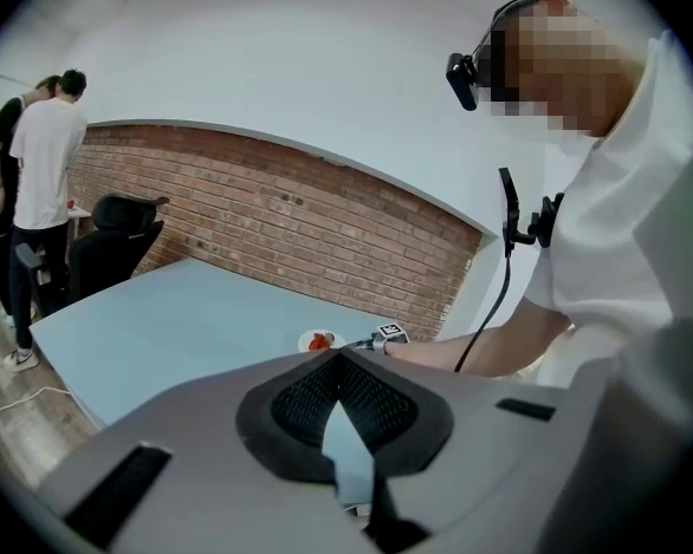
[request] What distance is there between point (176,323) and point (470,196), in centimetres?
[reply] 124.9 centimetres
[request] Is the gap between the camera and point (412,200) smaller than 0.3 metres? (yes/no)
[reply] no
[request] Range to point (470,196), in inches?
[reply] 28.1 inches
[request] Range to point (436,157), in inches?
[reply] 25.5 inches
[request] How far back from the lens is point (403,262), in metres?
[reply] 0.926 metres
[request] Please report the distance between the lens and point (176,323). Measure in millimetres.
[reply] 392 millimetres
